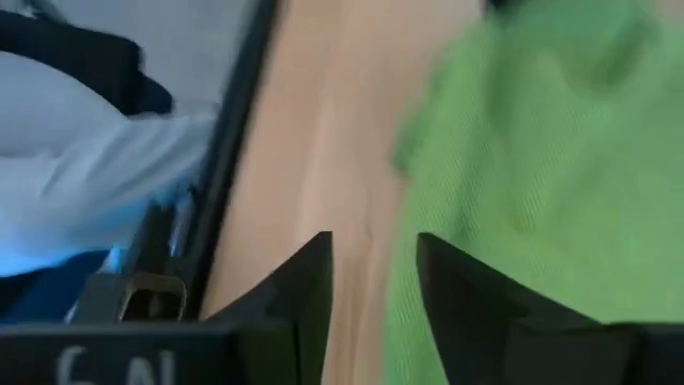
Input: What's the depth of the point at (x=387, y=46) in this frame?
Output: Roughly 25.7 centimeters.
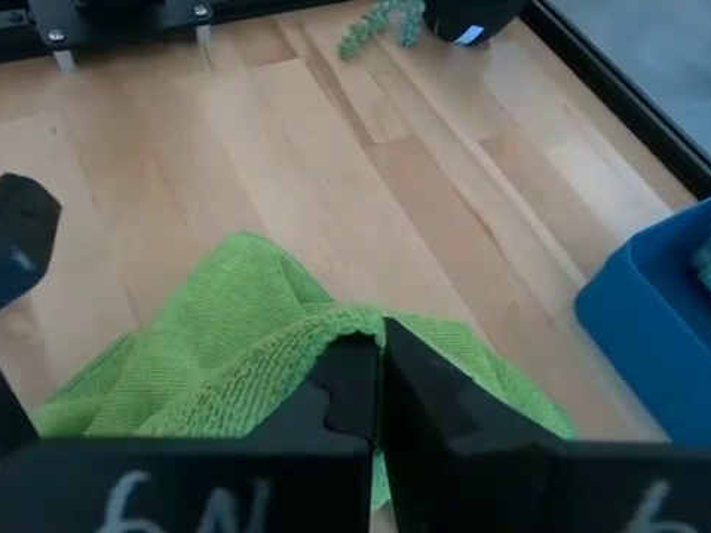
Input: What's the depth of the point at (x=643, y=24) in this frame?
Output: Roughly 216.4 centimeters.
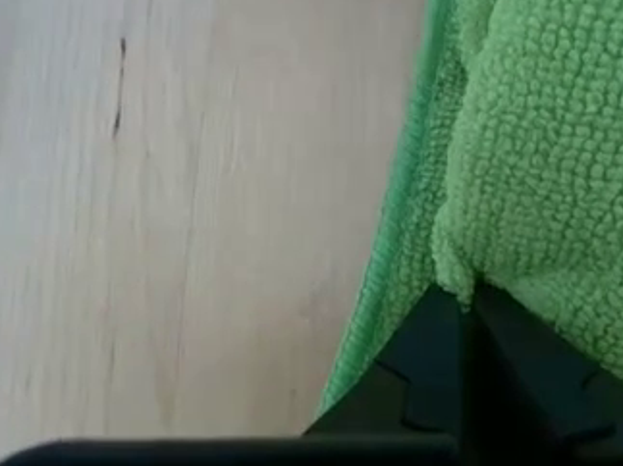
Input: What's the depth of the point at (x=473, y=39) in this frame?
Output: Roughly 10.2 centimeters.
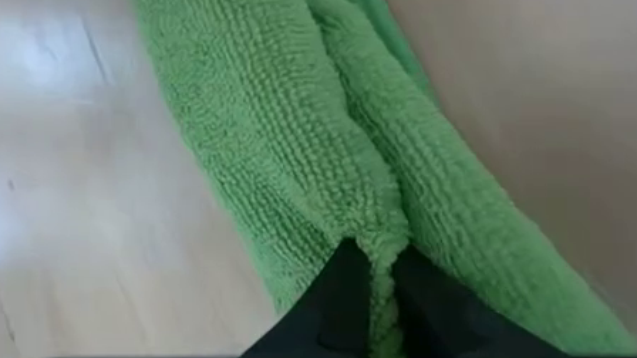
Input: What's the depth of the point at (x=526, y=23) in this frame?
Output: Roughly 9.3 centimeters.
